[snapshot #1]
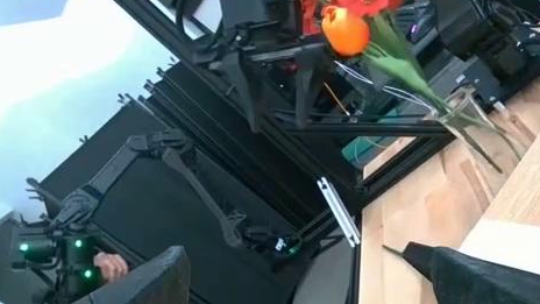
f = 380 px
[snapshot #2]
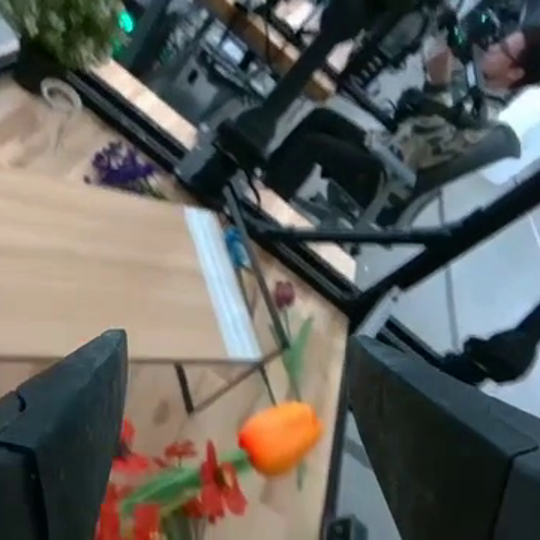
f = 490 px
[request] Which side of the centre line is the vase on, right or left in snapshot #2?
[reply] left
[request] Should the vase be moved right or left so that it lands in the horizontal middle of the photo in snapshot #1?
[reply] left
